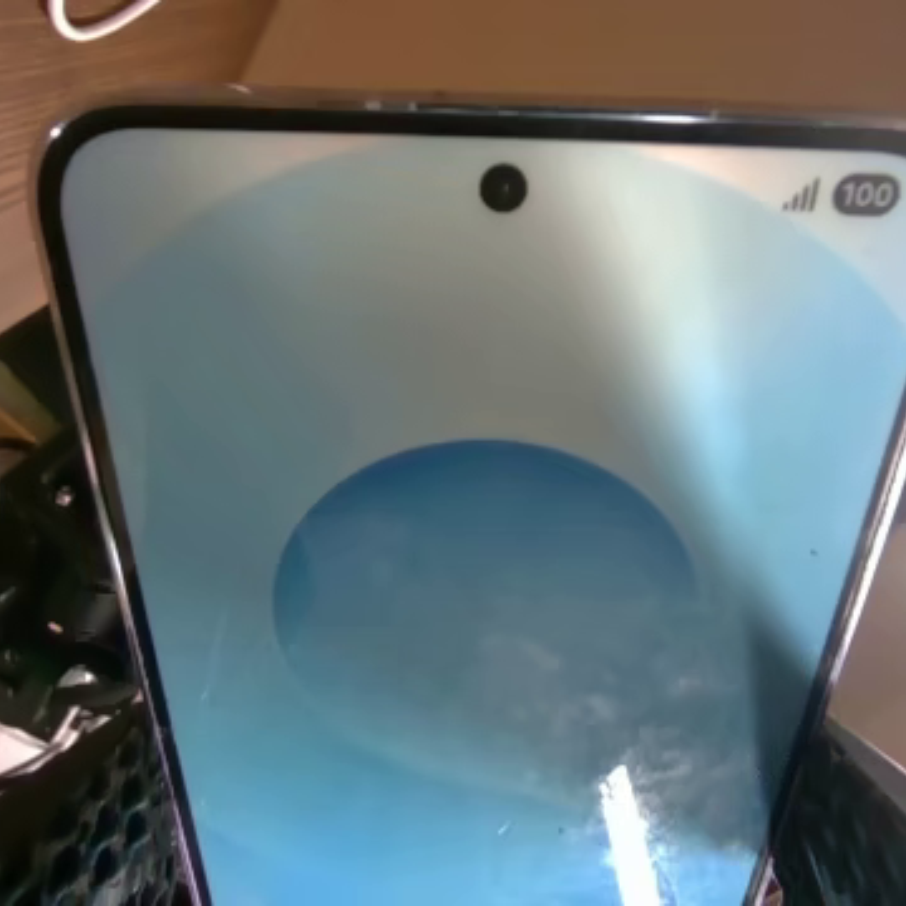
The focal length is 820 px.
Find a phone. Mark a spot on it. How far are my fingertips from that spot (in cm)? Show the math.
Where the fingertips would meet: at (471, 744), depth ≈ 9.5 cm
Phone: at (504, 356), depth ≈ 6.5 cm
Ahead = object depth − fingertip depth = 6.5 − 9.5 = -3.0 cm
Right of the fingertips ≈ 0.3 cm
Down from the fingertips ≈ -4.2 cm
Distance = √(ahead² + right² + down²) = √((-3.0)² + 0.3² + (-4.2)²) = 5.2 cm
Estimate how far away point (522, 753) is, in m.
0.084
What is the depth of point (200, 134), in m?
0.058
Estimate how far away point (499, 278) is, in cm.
6.2
